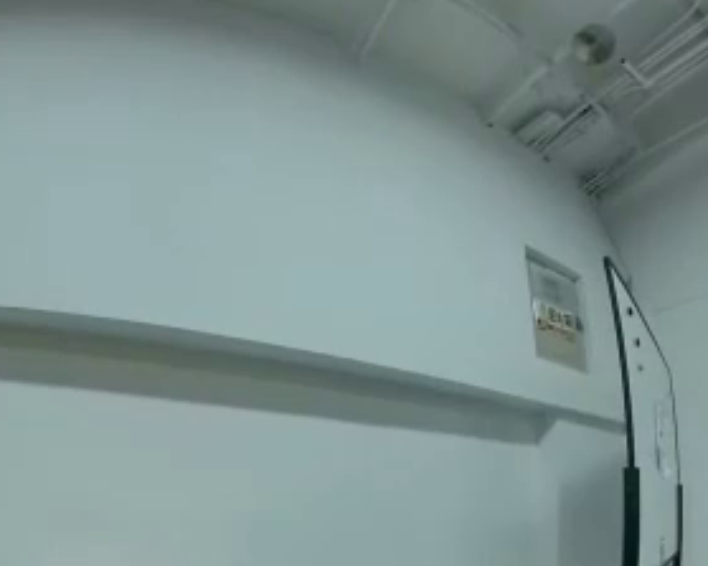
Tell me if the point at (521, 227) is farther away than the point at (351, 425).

yes

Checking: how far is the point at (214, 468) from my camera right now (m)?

about 0.93 m

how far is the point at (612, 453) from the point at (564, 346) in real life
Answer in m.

about 0.70 m

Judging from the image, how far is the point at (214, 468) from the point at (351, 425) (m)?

about 0.45 m

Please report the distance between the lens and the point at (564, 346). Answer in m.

about 1.56 m

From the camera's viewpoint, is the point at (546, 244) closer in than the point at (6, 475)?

no

